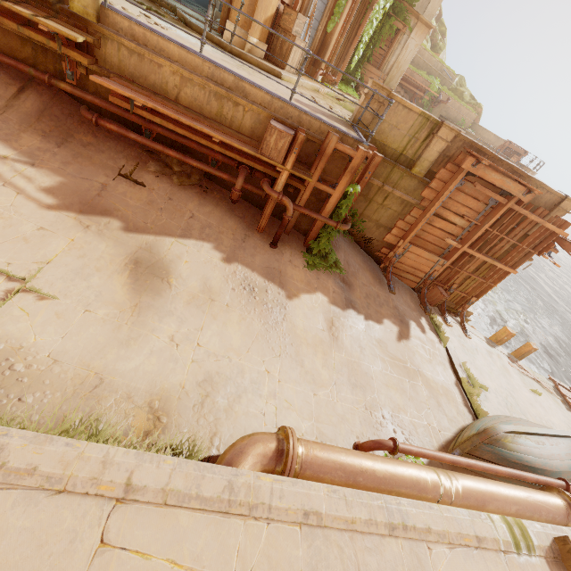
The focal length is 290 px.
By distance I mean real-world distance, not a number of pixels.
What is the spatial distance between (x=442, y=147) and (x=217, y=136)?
6617 mm

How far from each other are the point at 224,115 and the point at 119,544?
719 cm

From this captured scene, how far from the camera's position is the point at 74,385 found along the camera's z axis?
3.54m

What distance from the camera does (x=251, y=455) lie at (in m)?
3.49

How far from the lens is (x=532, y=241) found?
1017cm

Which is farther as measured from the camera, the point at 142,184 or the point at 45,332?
the point at 142,184

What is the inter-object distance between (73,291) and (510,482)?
9.08m

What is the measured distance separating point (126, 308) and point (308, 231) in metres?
5.26

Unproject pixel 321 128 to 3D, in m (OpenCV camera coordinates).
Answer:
(0.84, -3.64, 6.64)

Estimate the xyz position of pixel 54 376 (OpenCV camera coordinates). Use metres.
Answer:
(-2.82, 1.12, 3.49)

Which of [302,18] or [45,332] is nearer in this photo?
[45,332]

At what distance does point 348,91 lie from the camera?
636 inches

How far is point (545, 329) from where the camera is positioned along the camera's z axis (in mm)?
25953

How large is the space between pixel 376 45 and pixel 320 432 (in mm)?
19670

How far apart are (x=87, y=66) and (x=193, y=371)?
652 centimetres

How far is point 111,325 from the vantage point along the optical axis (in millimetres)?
4348

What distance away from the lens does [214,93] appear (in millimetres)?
6168

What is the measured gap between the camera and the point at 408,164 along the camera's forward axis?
8914 mm

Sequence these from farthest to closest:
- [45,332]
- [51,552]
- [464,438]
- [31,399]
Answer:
[464,438] > [45,332] > [31,399] > [51,552]

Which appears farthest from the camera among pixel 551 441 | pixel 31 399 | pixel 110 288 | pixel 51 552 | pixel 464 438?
pixel 551 441

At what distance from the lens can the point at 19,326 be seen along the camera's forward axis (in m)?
3.67

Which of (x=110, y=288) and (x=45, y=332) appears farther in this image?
(x=110, y=288)

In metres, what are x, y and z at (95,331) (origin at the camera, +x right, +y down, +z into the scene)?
(-2.76, 0.67, 4.16)
